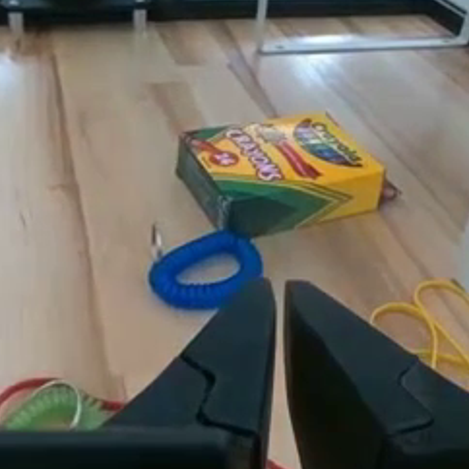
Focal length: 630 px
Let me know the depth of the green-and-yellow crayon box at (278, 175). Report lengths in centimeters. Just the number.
33.6
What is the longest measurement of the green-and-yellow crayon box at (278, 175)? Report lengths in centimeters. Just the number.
10.7
